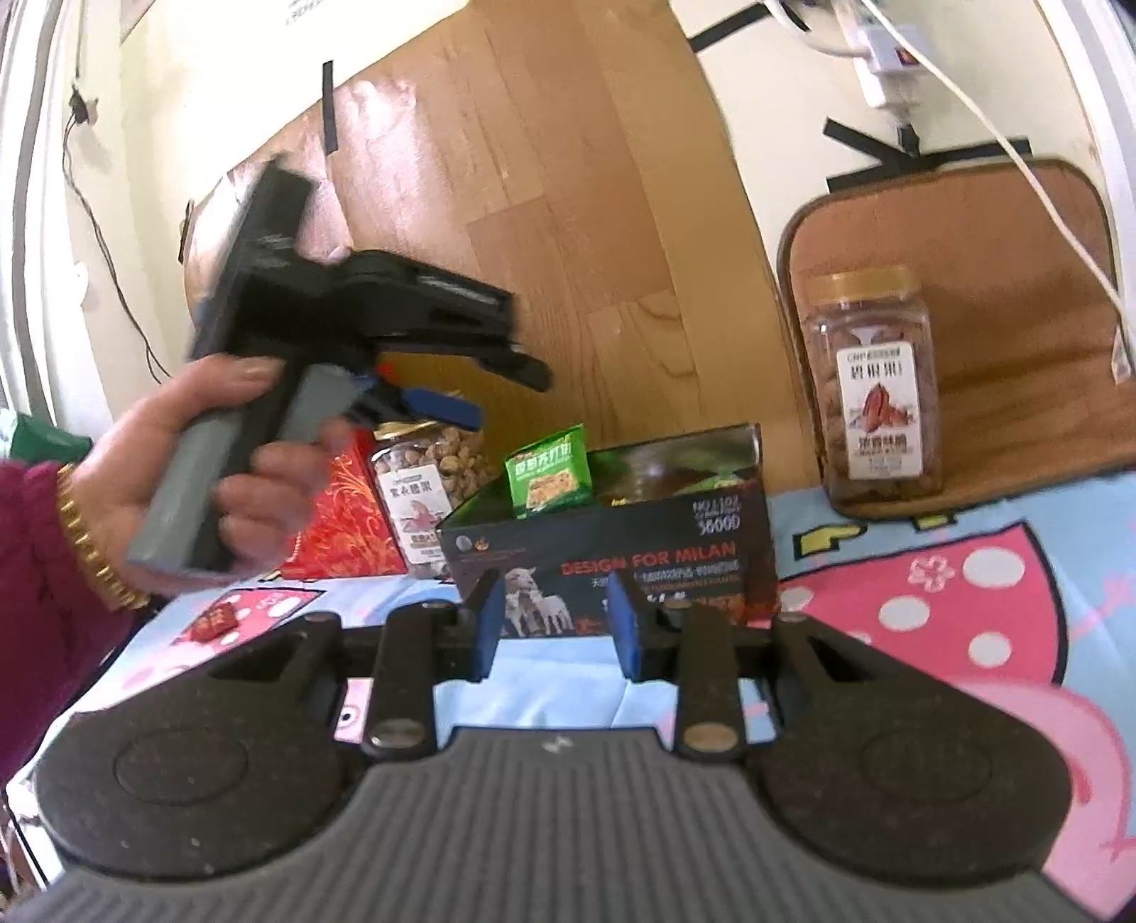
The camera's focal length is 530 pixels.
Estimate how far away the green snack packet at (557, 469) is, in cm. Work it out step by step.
Actual size ≈ 6.2 cm
Edge pixels: (508, 481), (587, 462)
Size in pixels = √((587 − 508)² + (481 − 462)²) = 81 px
Distance from the camera = focal length × actual size ÷ size in pixels = 530 × 6.2 ÷ 81 = 40.6 cm
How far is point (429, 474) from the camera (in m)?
0.432
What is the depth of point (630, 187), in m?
0.425
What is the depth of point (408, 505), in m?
0.445
